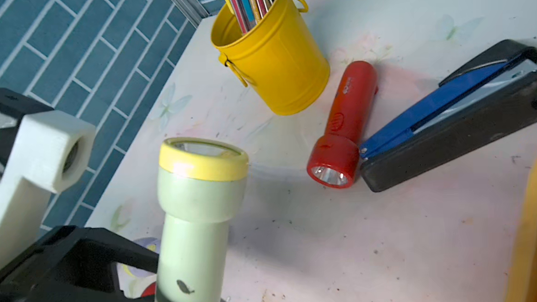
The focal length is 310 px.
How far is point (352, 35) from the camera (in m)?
0.404
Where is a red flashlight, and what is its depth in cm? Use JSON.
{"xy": [332, 166], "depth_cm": 27.9}
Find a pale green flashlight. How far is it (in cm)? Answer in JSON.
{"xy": [202, 172], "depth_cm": 16.2}
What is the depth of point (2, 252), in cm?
15.0
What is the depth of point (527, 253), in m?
0.150
